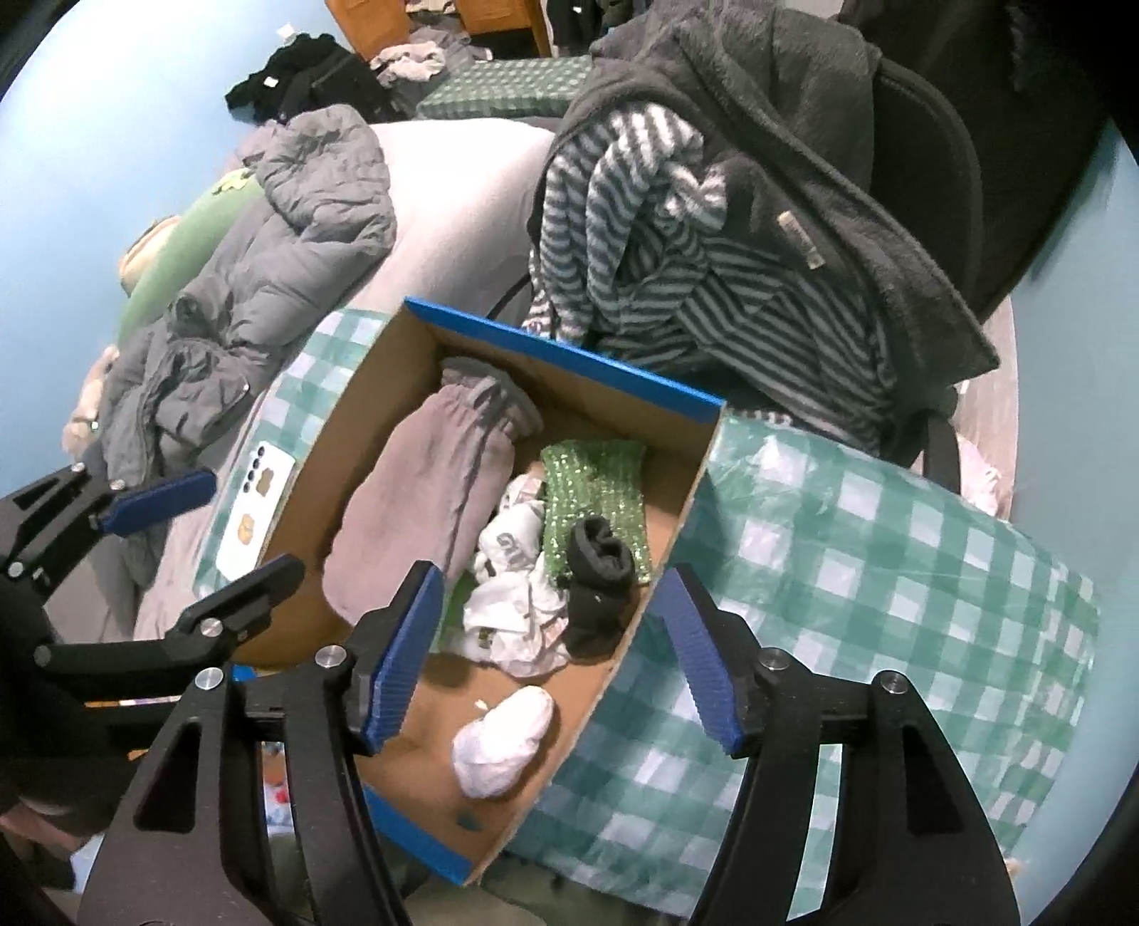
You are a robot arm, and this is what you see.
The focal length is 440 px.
Which of the matt knitted dark sock and the glittery green cloth is at the front, depth-wise? Use a full sentence. Answer: Between the glittery green cloth and the matt knitted dark sock, the nearer to the camera turns out to be the matt knitted dark sock.
Does the matt knitted dark sock surpass 3 in in width? Answer yes or no. Answer: no
Find the real distance, not the image one, between the glittery green cloth located at (591, 477) and the matt knitted dark sock located at (603, 573). Use a full sentence. Answer: The Euclidean distance from the glittery green cloth located at (591, 477) to the matt knitted dark sock located at (603, 573) measures 3 in.
How far back from the lens is the box located at (409, 348)? Use a full sentence. Answer: The box located at (409, 348) is at a depth of 12 in.
